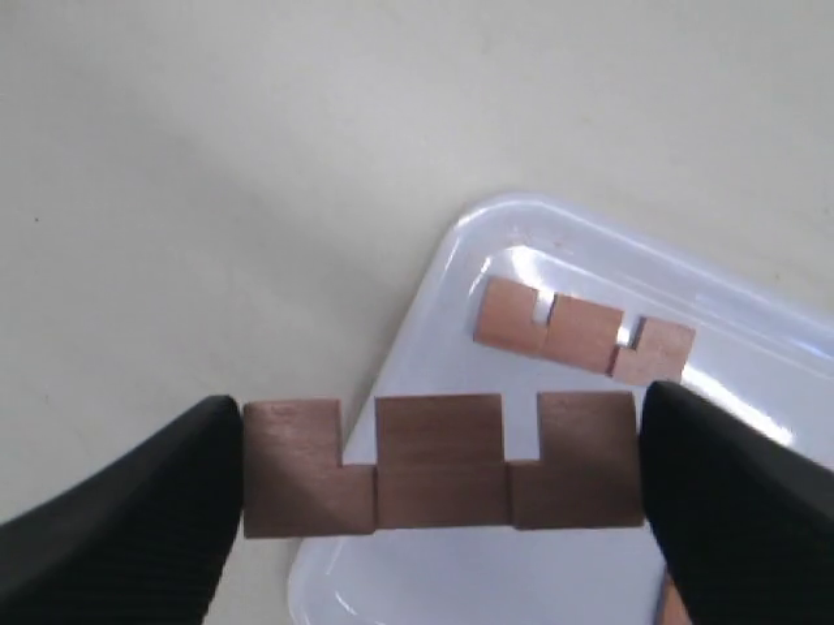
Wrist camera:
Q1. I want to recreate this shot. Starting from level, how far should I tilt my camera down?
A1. Approx. 83°

